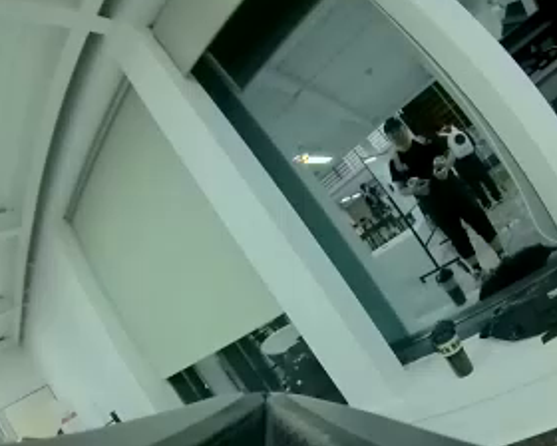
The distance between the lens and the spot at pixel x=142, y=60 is 1.21m.
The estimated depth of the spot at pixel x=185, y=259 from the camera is 1.49m.
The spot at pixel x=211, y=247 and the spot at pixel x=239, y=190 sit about 0.43m from each other.
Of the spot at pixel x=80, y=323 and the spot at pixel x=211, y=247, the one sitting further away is the spot at pixel x=80, y=323.
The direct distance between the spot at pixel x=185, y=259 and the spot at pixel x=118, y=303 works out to 0.91m.
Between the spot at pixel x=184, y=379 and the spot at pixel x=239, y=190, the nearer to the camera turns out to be the spot at pixel x=239, y=190.
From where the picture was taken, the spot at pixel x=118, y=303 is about 1.96m away.
